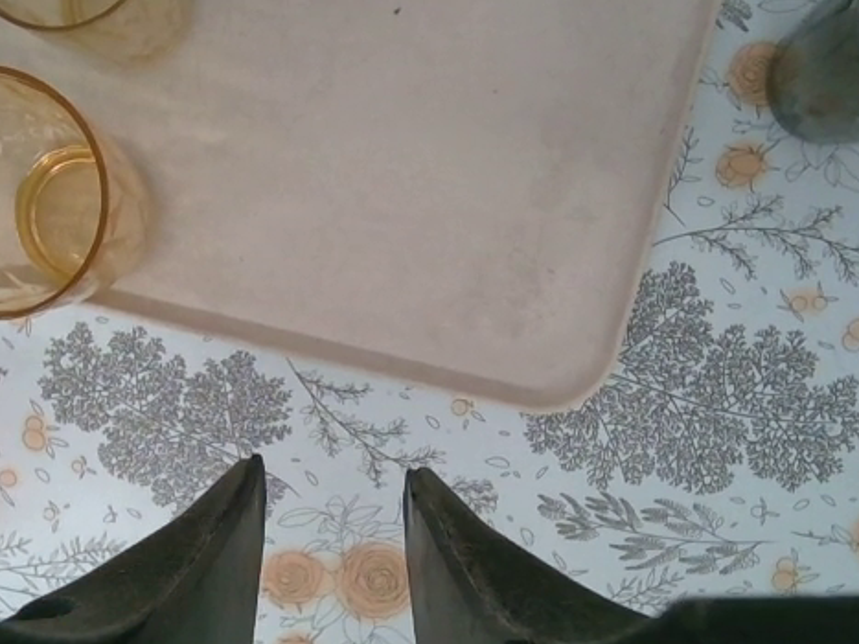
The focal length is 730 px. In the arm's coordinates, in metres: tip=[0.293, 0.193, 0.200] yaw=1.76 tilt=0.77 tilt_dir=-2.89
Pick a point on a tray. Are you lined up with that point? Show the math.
Tray: pixel (405, 151)
Where the gripper would land if lowered straight down: (365, 386)
Gap right in the picture ≈ 0.018 m
Gap up in the picture ≈ 0.105 m
Picture right, in the arm's axes = (cos(yaw), sin(yaw)) = (cos(1.76), sin(1.76)) = (-0.188, 0.982)
Picture up, in the arm's axes = (-sin(yaw), cos(yaw)) = (-0.982, -0.188)
Move = gap right * picture right + gap up * picture up = 0.018 * (-0.188, 0.982) + 0.105 * (-0.982, -0.188) = (-0.106, -0.002) m
Target = tip + move = (0.293, 0.193) + (-0.106, -0.002) = (0.187, 0.191) m
Length of the move = sqrt((-0.106)^2 + (-0.002)^2) = 0.106 m
Lined up (within 0.02 m)? 0.106 >= 0.02, so no
